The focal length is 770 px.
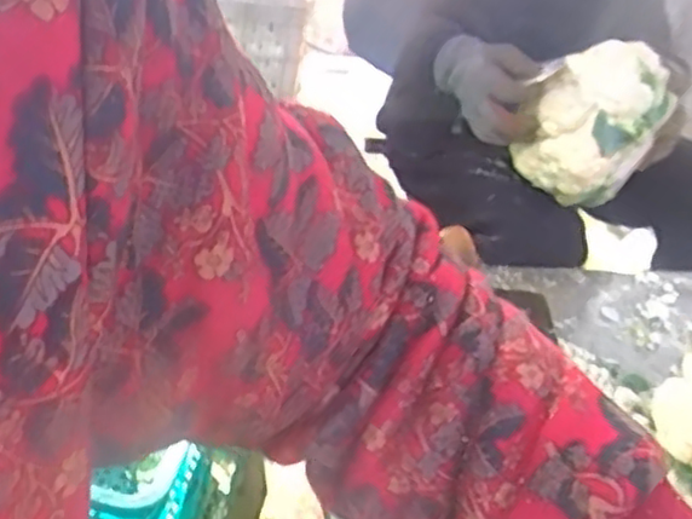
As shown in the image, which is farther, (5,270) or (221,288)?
(221,288)

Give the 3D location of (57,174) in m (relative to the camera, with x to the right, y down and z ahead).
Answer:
(-0.057, -0.017, 0.145)

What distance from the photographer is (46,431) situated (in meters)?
0.16

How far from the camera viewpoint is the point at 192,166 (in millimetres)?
204

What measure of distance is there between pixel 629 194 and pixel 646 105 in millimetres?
335

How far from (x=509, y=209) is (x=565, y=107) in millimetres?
197

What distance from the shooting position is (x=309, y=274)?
0.27 m

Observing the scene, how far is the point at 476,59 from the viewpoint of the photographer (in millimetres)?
949

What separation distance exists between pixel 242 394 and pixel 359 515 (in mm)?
108

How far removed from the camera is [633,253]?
1.72 metres

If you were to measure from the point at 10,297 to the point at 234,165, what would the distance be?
0.269 ft

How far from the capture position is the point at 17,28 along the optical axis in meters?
0.14

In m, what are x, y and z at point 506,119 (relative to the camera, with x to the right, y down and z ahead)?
(0.187, -0.168, 0.947)

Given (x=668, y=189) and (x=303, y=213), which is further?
(x=668, y=189)

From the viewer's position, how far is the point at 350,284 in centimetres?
27.8

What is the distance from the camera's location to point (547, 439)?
291 mm

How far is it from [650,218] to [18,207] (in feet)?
4.05

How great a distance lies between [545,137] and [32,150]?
2.841 ft

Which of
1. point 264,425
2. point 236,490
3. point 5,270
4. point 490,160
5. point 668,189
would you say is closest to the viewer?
point 5,270

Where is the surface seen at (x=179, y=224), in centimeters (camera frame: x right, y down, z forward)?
(-4.5, -1.0, 20.6)

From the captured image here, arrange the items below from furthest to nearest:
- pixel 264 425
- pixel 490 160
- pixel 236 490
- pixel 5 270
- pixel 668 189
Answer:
pixel 668 189
pixel 490 160
pixel 236 490
pixel 264 425
pixel 5 270

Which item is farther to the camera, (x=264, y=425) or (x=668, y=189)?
(x=668, y=189)

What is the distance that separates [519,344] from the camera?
1.037 ft
